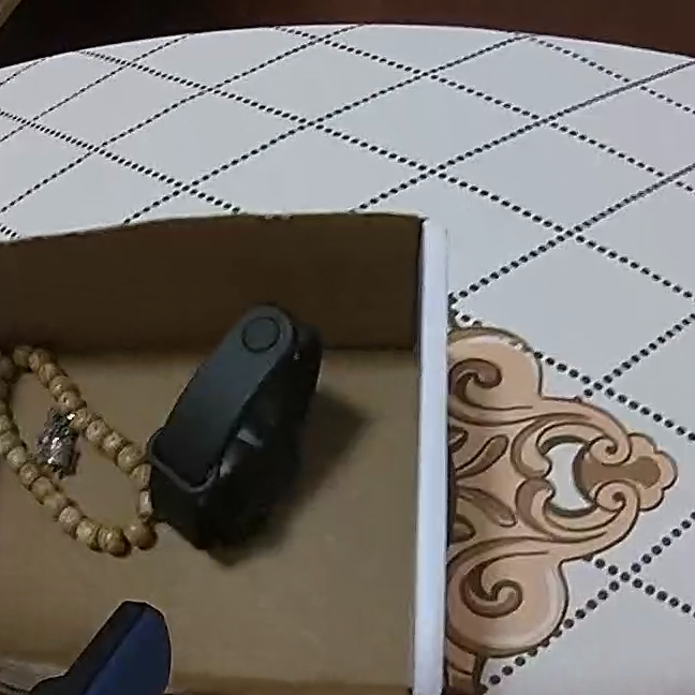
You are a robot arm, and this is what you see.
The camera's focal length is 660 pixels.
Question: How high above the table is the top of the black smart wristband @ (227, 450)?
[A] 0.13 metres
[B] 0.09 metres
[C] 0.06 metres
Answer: [C] 0.06 metres

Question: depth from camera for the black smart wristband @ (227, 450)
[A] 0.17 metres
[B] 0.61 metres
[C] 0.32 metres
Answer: [A] 0.17 metres

